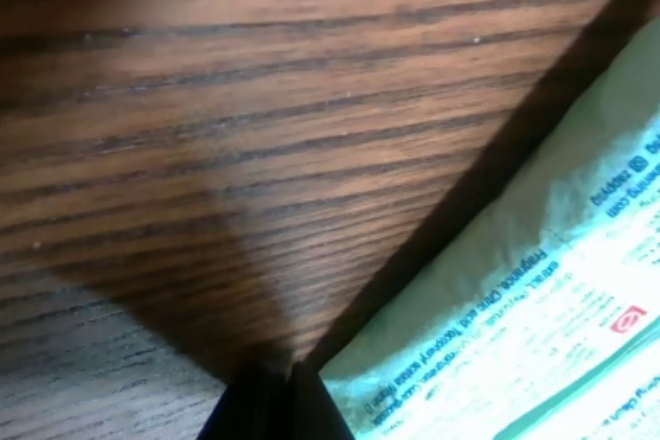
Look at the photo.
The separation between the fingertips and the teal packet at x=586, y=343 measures 5.4 centimeters.
